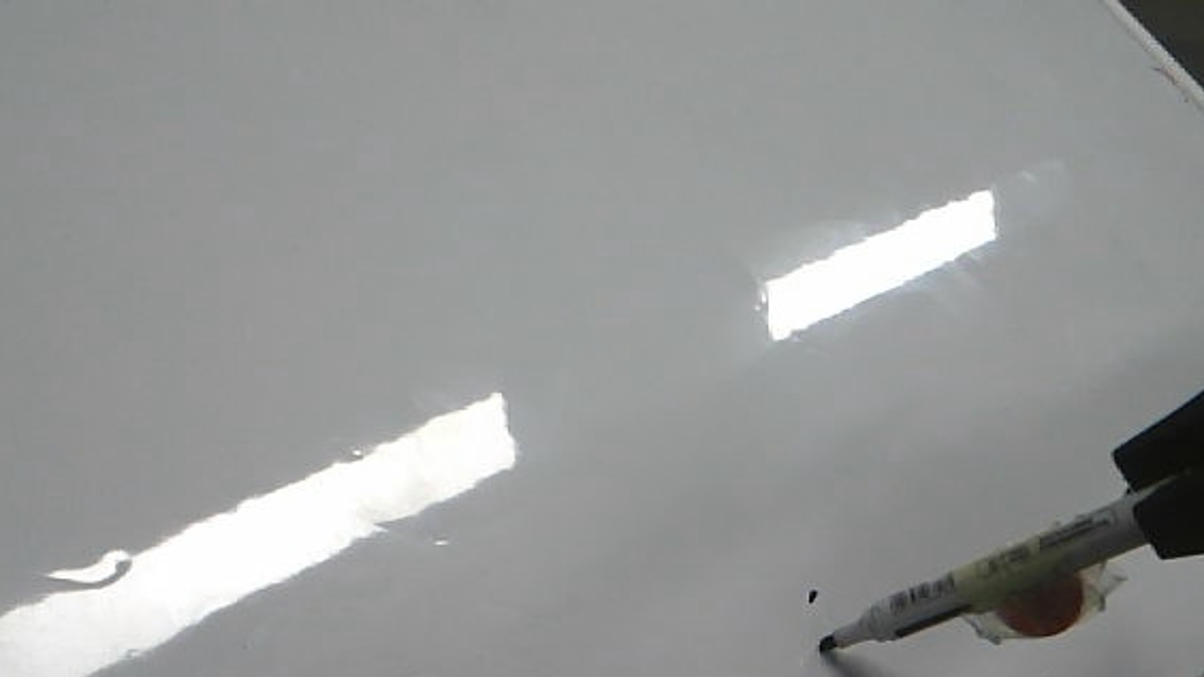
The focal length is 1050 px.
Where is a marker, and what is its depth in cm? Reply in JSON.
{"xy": [1104, 532], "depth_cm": 29.8}
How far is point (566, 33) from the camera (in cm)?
48.7
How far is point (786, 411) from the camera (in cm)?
42.1
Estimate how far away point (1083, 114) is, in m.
0.627
